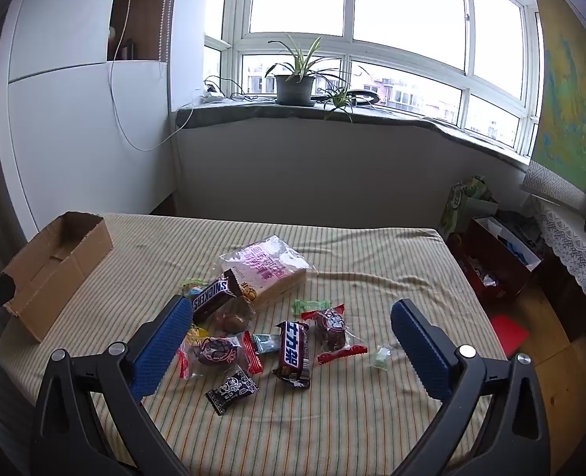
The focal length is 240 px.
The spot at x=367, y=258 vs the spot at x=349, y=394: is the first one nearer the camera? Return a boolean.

False

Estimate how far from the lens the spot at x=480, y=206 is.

Close to 70.1 centimetres.

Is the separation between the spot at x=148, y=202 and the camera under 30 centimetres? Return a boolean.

False

